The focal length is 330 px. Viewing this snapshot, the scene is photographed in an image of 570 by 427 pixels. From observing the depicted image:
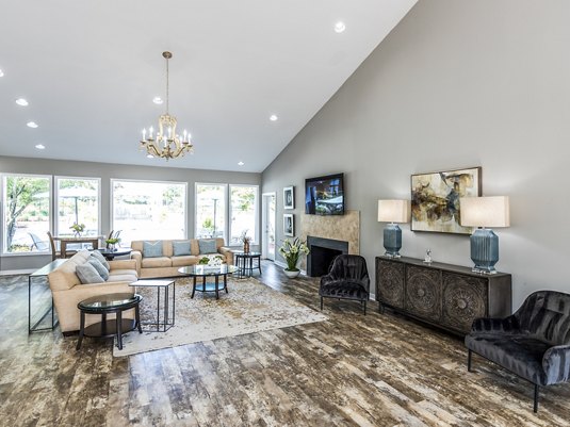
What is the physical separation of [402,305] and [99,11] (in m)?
5.35

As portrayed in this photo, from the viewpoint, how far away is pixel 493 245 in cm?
353

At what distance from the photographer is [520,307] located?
11.1 ft

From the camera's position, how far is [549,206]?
328 cm

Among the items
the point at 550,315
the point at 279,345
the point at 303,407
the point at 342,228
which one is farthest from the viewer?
the point at 342,228

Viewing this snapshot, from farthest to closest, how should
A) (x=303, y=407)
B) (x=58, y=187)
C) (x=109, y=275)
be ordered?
(x=58, y=187), (x=109, y=275), (x=303, y=407)

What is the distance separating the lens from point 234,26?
4374 millimetres

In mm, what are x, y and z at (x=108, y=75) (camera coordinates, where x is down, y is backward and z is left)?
(-2124, -4984, 2713)

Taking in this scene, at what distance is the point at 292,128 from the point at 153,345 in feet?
17.7

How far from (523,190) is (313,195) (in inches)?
163

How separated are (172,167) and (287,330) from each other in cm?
645

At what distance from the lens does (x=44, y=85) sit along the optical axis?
16.6 feet

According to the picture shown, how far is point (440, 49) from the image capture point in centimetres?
438

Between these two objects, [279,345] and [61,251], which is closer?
[279,345]

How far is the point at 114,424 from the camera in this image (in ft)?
7.35

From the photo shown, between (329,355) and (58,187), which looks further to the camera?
(58,187)

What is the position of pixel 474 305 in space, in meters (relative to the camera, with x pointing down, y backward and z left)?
(0.99, -3.52, -2.05)

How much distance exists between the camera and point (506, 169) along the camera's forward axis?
3651mm

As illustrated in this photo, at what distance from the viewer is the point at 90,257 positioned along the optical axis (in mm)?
4971

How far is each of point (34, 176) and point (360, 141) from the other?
754cm

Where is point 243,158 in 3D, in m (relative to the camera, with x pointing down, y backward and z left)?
(-1.50, -8.80, 1.13)

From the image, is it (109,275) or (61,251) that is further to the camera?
(61,251)

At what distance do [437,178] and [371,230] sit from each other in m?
1.59
